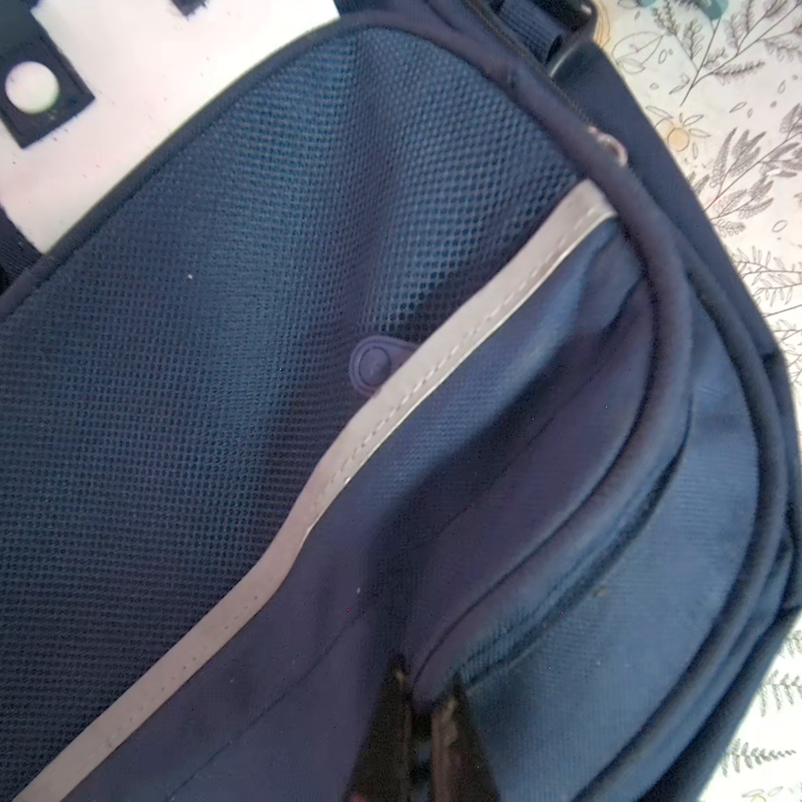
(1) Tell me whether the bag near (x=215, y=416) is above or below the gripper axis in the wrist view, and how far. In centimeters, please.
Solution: I'd say 3.5 cm up.
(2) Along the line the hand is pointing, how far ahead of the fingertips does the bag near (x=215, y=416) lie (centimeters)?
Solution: Approx. 4.8 cm.
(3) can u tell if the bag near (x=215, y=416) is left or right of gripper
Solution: Confirmed: left.
